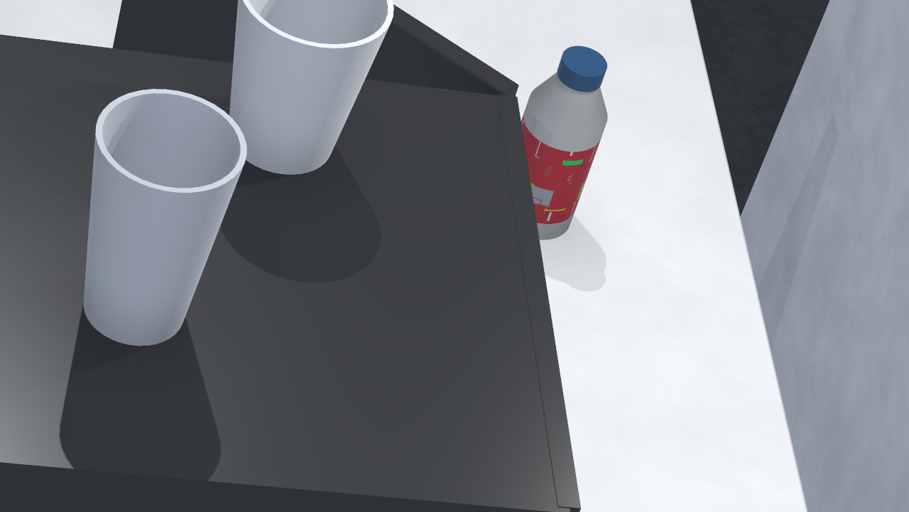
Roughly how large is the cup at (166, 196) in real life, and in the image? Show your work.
Real size ≈ 12.4 cm
Edges: (156, 344), (174, 90)
Size in the image = sqrt((174 - 156)^2 + (344 - 90)^2) = 255 px
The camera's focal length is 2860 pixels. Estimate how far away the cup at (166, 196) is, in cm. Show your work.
Depth = focal length * real size / size in the image = 2860 * 12.4 / 255 = 139.1 cm
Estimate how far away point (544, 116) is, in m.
1.843
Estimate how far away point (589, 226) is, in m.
1.927
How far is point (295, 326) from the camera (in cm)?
140.3
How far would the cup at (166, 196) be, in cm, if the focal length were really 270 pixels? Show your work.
Depth = focal length * real size / size in the image = 270 * 12.4 / 255 = 13.1 cm
